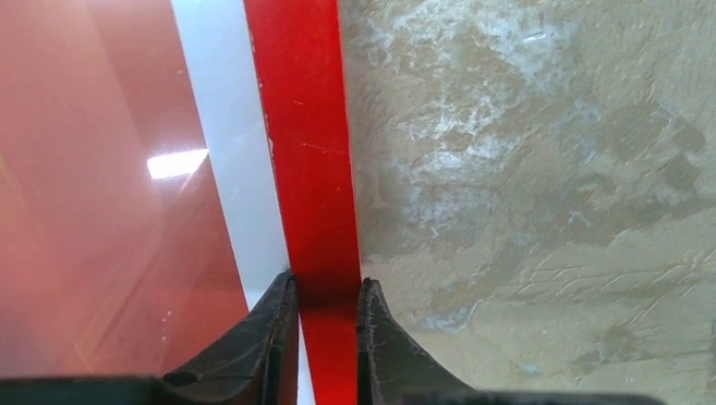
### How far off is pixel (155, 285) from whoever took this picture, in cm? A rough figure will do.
16

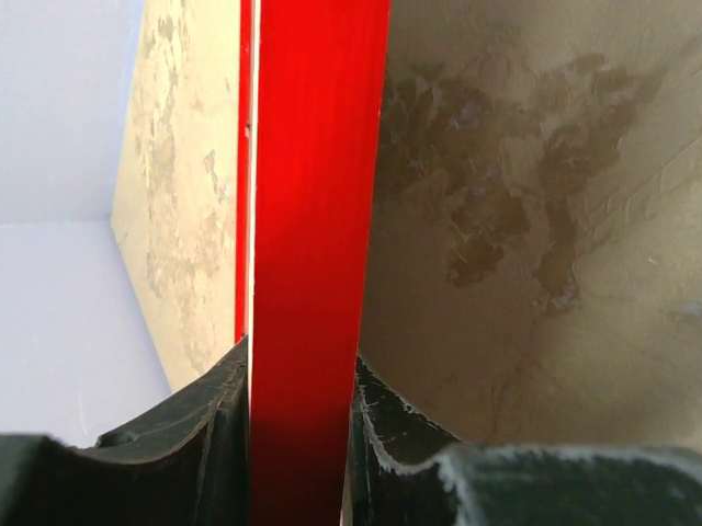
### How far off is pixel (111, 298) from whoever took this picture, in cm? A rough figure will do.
73

